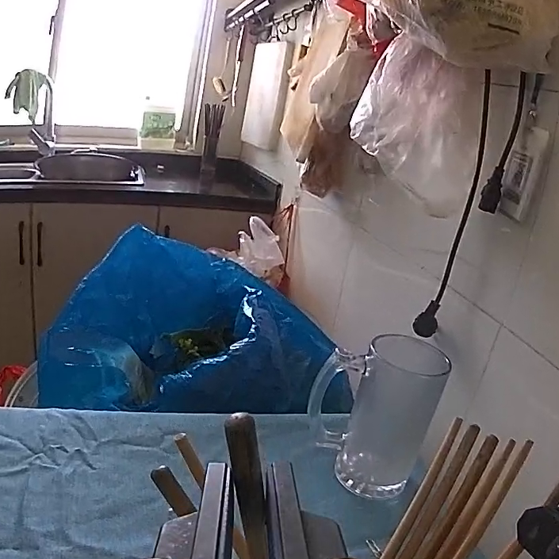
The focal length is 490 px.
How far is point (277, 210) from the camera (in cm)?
137.5
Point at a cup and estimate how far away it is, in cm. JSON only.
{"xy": [384, 391], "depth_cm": 42.4}
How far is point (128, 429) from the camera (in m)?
0.500
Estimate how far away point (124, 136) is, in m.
1.754
